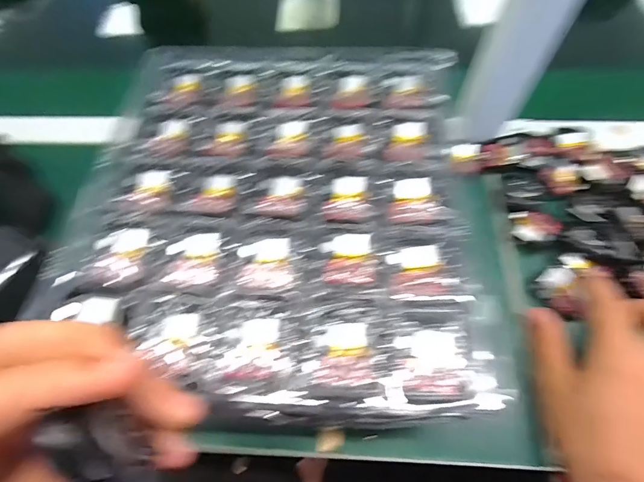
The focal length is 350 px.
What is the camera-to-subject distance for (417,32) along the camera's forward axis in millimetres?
677

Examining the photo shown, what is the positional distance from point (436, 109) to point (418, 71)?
0.047 metres

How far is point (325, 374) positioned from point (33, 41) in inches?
50.14

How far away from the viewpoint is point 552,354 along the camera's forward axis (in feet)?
0.851

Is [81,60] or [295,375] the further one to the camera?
[81,60]

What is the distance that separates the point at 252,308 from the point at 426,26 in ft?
2.260

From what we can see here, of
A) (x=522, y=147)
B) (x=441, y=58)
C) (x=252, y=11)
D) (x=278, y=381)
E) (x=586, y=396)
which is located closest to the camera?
(x=278, y=381)

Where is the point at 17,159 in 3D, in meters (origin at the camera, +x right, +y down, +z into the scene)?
(-0.354, -0.094, 0.402)

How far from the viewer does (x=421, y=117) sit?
0.277 m

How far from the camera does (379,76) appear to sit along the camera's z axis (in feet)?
0.994

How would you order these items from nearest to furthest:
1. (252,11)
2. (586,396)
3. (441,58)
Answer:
1. (586,396)
2. (441,58)
3. (252,11)

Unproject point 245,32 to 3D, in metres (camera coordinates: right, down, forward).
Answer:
(-0.211, -0.577, 0.955)

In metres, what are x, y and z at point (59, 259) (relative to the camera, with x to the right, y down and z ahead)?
(-0.162, 0.012, 0.213)

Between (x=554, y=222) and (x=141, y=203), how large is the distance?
1.175ft

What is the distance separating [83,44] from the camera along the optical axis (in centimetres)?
104.2

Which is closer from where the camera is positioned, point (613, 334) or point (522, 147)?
point (613, 334)

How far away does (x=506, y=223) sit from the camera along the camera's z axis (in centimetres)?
33.3

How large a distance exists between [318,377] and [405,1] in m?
0.692

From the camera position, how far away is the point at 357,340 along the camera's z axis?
0.207 meters

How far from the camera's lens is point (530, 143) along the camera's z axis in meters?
0.364

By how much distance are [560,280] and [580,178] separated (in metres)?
0.124

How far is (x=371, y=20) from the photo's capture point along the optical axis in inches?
26.66
